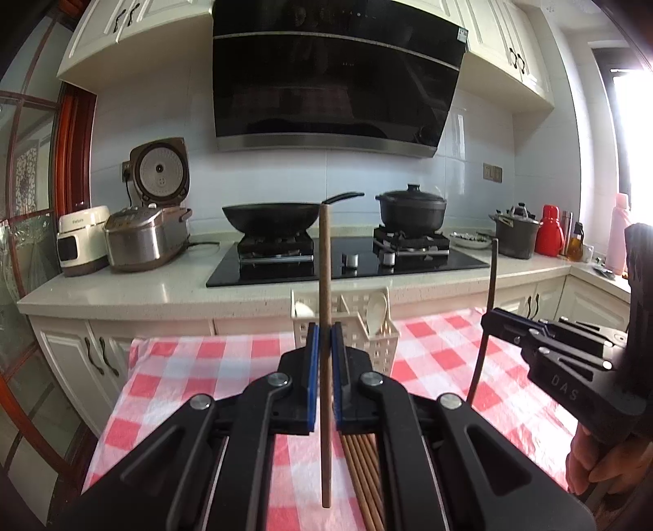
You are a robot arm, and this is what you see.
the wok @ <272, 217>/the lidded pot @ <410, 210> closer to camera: wok
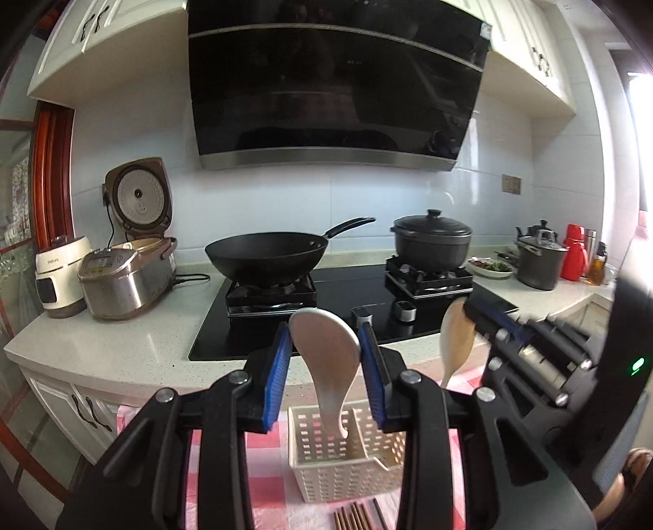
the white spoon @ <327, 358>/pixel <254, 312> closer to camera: white spoon @ <327, 358>
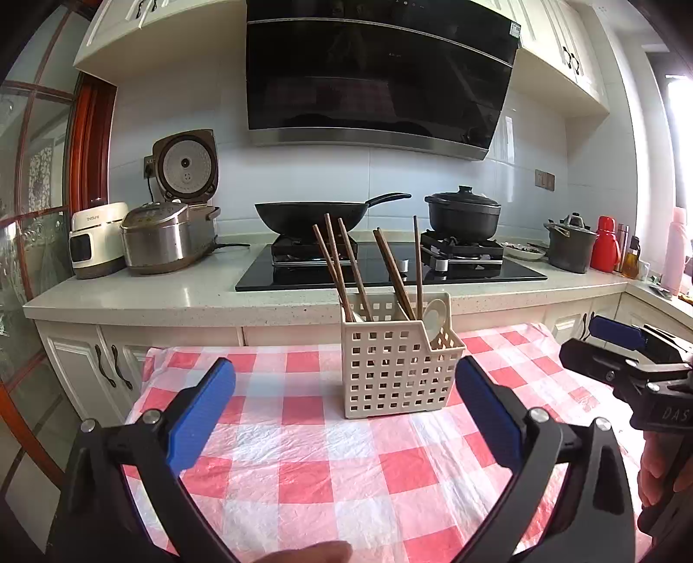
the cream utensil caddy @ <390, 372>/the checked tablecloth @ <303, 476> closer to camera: checked tablecloth
